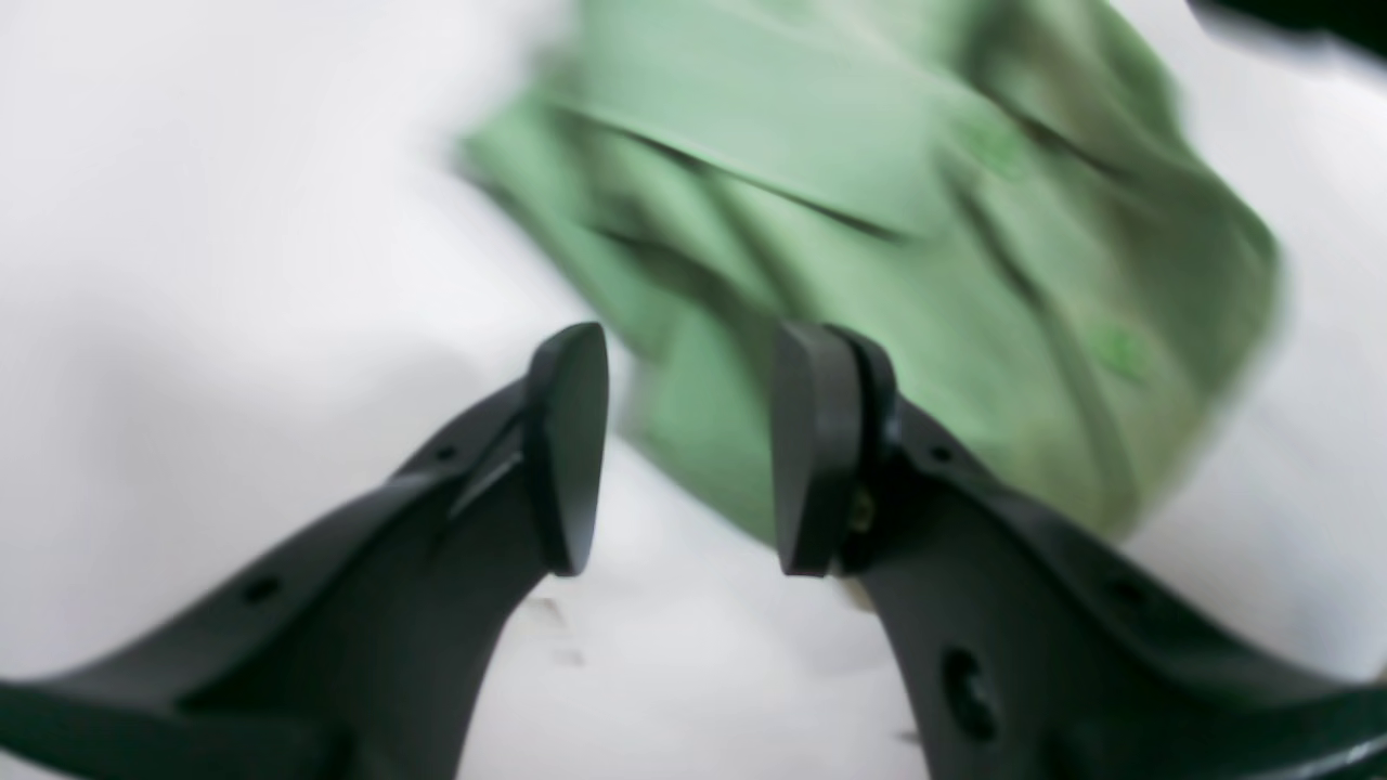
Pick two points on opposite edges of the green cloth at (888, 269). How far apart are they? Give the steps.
True size ≈ 23.9 cm
Opposite edges: (564, 269), (1277, 269)
Size in the image = 1277 - 564 = 713 px
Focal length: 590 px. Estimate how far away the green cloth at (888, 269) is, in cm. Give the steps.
Distance = focal length * true size / size in the image = 590 * 23.9 / 713 = 19.8 cm
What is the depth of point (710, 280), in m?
0.195
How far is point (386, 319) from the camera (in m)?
0.200
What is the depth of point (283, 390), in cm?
19.6
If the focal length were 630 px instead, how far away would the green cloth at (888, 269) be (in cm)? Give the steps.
Distance = focal length * true size / size in the image = 630 * 23.9 / 713 = 21.1 cm
